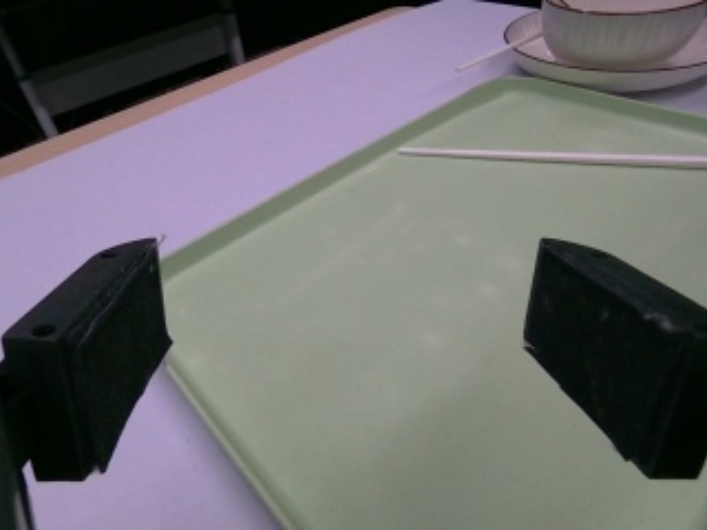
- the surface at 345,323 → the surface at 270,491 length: 0.089 m.
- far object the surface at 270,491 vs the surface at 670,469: The surface at 270,491.
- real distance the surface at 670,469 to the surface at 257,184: 0.316 m.
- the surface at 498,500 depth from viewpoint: 0.179 m.
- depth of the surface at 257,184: 0.355 m.
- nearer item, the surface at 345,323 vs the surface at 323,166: The surface at 345,323.
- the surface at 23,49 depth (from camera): 1.436 m.
